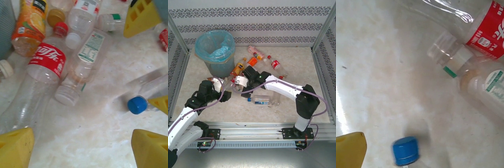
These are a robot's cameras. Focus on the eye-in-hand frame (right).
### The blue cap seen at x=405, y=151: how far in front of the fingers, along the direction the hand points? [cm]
5.2 cm

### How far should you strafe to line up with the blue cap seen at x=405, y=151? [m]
0.034 m to the left

